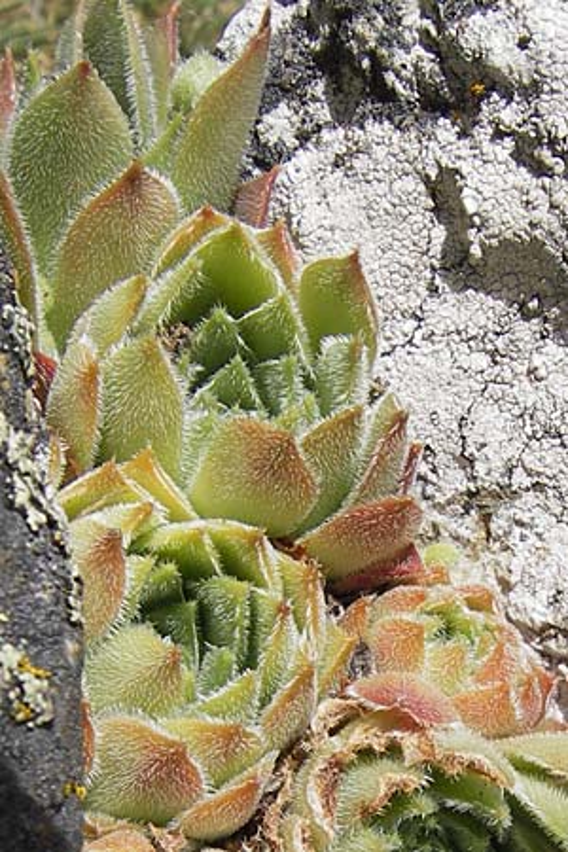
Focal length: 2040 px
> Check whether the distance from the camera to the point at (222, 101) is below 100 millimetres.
nope
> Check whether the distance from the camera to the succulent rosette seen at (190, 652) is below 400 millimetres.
yep
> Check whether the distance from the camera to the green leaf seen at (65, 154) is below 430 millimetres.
yep
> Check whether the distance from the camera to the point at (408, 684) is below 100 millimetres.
nope
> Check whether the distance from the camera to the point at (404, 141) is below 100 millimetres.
nope
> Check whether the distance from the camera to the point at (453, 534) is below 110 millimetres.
nope
